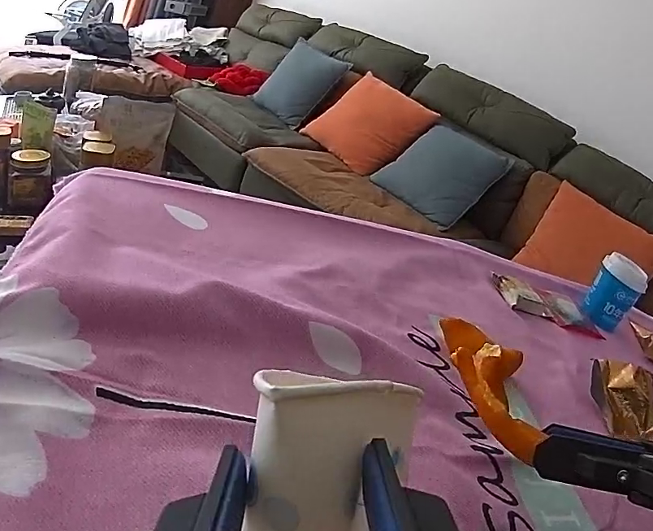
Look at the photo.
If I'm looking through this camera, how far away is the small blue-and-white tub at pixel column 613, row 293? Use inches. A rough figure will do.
The depth is 19 inches.
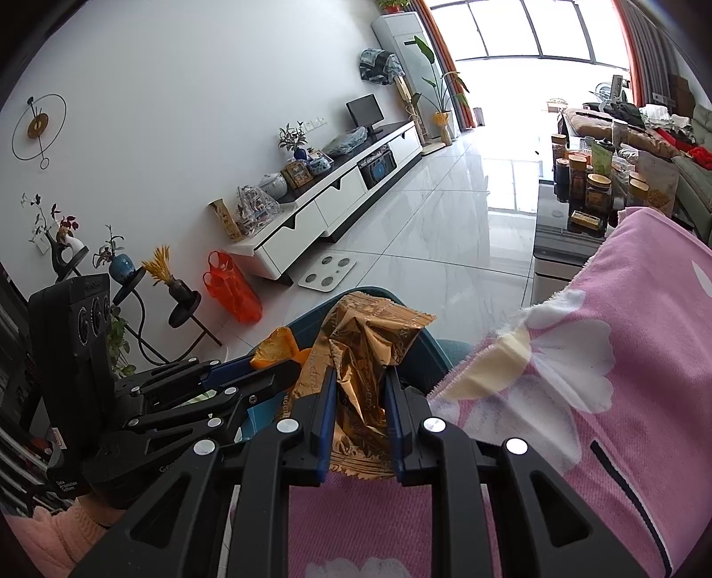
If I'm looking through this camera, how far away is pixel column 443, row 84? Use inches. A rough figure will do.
The depth is 84 inches.
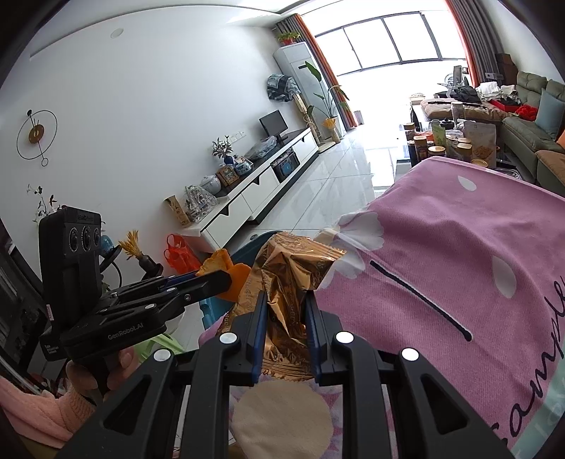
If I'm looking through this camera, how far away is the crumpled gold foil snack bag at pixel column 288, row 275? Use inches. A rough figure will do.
The depth is 4 inches.
